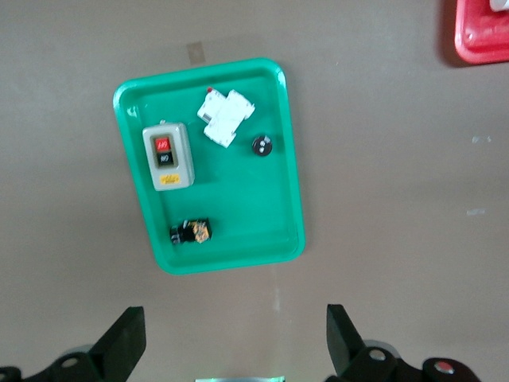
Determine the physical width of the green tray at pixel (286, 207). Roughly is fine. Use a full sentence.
Width-wise, the green tray at pixel (286, 207) comes in at 10in.

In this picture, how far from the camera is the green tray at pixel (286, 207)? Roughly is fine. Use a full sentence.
From the viewpoint of this photo, the green tray at pixel (286, 207) is 21in away.

